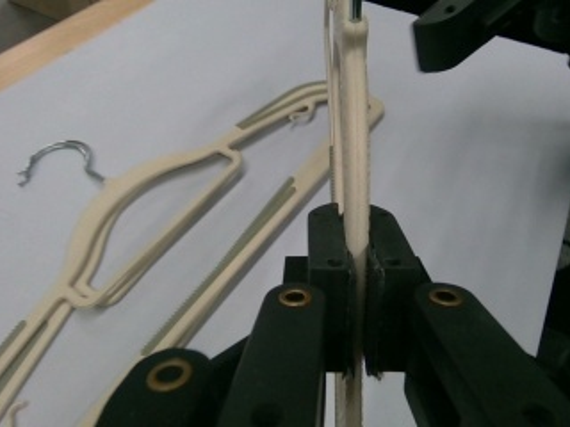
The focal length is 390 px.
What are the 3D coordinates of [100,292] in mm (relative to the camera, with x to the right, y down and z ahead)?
(-116, 50, 251)

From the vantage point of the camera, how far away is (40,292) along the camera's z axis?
0.258 m

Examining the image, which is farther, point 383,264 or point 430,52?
point 430,52

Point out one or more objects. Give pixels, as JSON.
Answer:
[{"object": "lifted hanger", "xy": [353, 152]}]

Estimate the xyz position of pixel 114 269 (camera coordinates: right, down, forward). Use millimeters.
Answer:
(-115, 38, 267)

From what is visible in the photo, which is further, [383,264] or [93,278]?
[93,278]

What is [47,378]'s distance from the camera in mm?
228

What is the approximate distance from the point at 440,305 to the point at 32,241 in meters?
0.297

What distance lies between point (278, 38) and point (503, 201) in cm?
28.9

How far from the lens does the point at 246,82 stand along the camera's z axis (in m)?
0.382

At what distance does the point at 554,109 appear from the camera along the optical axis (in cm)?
34.6

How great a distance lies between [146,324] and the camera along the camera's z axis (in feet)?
0.800

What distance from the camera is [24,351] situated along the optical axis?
23.6 centimetres

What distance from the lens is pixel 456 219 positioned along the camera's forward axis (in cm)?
28.0

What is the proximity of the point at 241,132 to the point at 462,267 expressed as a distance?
207 millimetres

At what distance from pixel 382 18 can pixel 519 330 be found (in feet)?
1.220

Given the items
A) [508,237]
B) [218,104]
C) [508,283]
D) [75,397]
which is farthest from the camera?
[218,104]

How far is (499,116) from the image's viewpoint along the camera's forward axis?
0.344m
